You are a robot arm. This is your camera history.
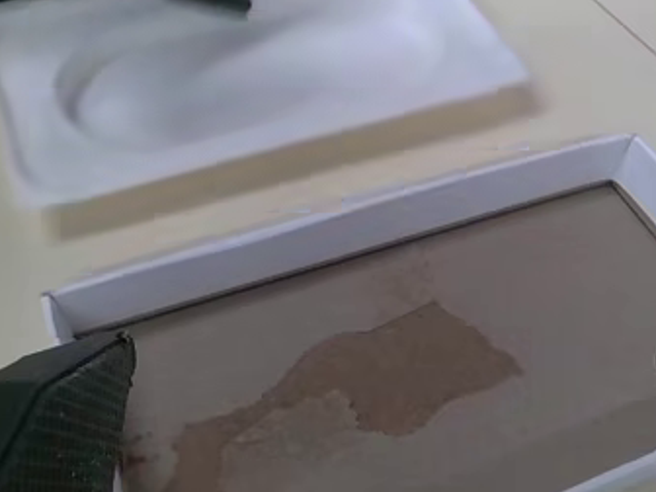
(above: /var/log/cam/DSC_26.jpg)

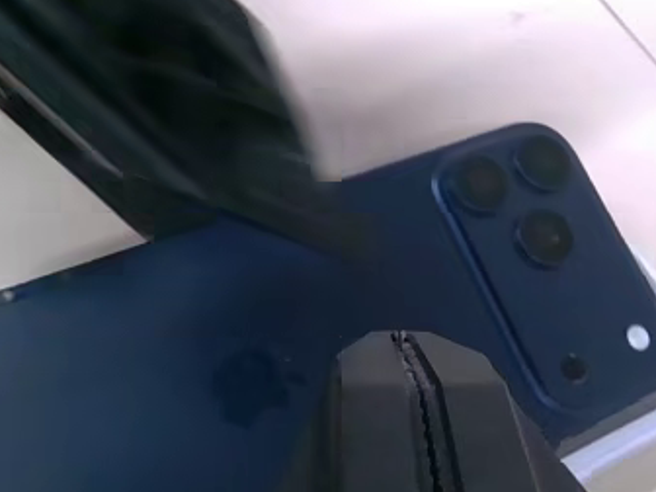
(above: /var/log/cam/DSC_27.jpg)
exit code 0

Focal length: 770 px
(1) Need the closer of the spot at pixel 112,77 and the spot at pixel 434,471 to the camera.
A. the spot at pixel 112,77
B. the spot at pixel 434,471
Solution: B
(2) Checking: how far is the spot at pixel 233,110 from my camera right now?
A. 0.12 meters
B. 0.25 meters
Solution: A
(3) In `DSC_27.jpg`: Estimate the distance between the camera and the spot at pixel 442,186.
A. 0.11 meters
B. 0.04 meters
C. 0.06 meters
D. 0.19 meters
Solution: D
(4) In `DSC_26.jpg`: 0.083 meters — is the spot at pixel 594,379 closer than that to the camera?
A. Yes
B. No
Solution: B
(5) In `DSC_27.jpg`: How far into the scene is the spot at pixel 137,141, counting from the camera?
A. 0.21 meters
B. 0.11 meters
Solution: B
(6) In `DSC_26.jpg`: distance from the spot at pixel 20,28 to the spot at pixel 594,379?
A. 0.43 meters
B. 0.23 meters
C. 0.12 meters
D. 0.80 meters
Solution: B
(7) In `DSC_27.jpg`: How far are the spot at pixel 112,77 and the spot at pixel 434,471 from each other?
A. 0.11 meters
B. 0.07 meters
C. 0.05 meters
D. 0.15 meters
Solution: B
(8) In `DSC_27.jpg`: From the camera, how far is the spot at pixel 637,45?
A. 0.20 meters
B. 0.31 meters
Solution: B
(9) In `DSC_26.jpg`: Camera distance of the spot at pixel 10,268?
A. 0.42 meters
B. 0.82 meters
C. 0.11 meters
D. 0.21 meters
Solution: D
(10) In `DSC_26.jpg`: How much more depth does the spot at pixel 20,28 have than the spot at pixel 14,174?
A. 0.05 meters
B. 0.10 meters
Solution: A
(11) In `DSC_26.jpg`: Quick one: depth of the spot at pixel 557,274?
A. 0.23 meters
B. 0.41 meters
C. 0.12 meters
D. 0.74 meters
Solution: A
